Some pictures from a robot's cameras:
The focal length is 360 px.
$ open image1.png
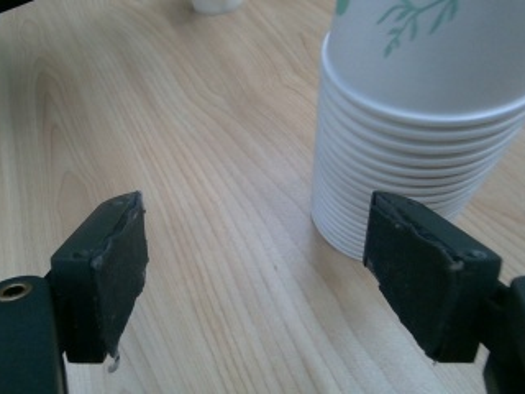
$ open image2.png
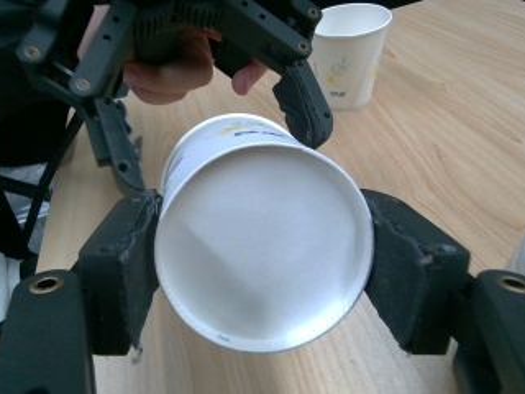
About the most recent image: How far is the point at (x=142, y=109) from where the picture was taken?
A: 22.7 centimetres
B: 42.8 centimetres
B
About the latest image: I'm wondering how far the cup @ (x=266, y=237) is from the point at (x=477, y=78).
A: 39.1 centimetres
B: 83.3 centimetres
A
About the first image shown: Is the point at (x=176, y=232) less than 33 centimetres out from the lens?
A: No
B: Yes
B
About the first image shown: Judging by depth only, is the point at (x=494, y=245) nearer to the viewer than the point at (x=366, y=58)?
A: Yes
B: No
B
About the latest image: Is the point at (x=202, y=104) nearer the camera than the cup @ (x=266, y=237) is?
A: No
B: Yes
A
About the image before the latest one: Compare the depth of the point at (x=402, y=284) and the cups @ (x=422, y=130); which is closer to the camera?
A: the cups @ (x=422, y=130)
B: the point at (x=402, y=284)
B
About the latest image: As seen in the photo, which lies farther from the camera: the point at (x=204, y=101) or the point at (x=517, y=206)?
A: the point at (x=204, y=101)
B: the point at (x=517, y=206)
A
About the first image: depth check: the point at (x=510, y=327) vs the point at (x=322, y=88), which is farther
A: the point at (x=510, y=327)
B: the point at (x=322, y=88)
B
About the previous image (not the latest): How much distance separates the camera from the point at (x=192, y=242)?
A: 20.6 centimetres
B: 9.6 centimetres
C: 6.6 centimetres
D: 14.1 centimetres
A
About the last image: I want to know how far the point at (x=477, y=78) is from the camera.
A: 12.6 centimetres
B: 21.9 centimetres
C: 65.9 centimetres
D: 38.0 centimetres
D
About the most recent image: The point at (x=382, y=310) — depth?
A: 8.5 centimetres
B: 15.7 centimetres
A
